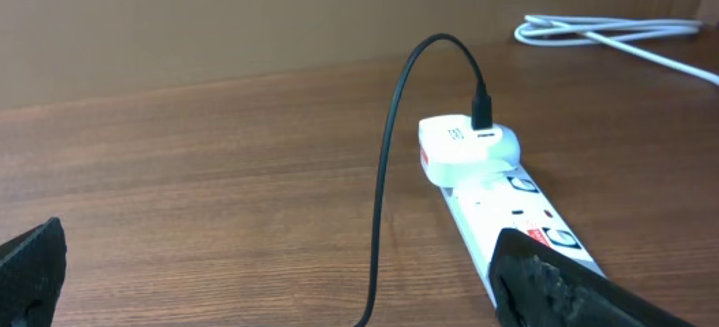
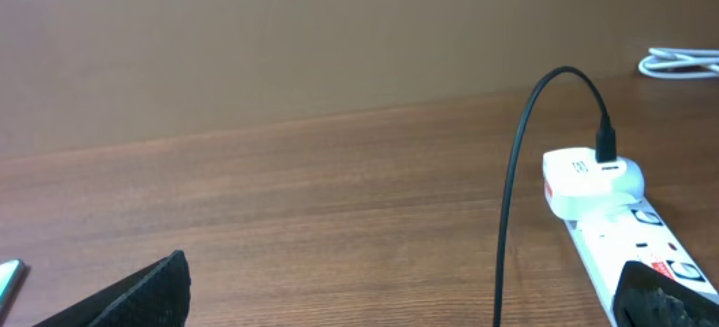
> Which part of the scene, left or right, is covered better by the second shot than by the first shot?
Left
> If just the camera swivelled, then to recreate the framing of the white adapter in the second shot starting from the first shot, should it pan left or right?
Left
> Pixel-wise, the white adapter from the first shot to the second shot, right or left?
Right
